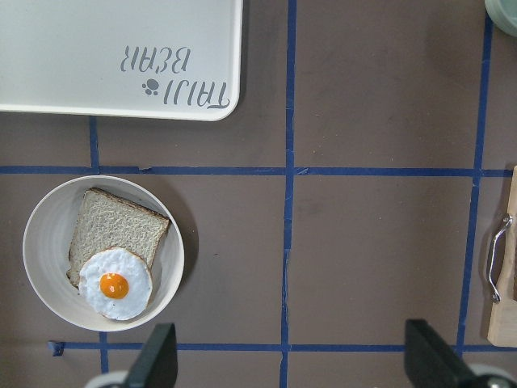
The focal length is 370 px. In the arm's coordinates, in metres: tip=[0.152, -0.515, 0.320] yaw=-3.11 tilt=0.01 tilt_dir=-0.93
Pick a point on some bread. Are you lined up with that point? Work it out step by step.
Bread: at (110, 220)
Going straight down, the gripper lands at: (272, 218)
Gap right in the image ≈ -0.199 m
Gap up in the image ≈ 0.005 m
Image right, in the arm's axes = (cos(yaw), sin(yaw)) = (cos(-3.11), sin(-3.11)) = (-1.000, -0.032)
Image up, in the arm's axes = (-sin(yaw), cos(yaw)) = (0.032, -1.000)
Move = gap right × image right + gap up × image up = -0.199 × (-1.000, -0.032) + 0.005 × (0.032, -1.000) = (0.199, 0.001) m
Target = tip + move = (0.152, -0.515) + (0.199, 0.001) = (0.351, -0.514) m
Length of the move = √(0.199² + 0.001²) = 0.199 m
Lined up (within 0.02 m)? 0.199 ≥ 0.02, so no
